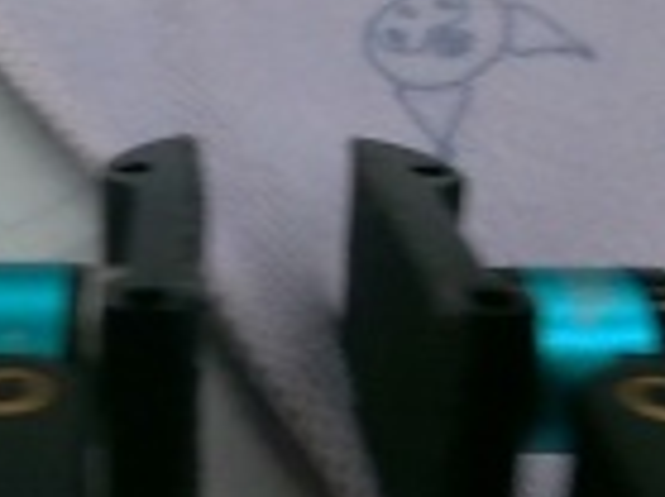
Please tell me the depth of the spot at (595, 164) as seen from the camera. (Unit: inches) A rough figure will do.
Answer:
5 inches.
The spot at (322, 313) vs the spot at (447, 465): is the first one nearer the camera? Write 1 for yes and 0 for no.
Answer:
0
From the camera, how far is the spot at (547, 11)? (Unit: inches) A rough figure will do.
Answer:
6 inches.
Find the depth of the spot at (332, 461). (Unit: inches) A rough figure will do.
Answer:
4 inches.
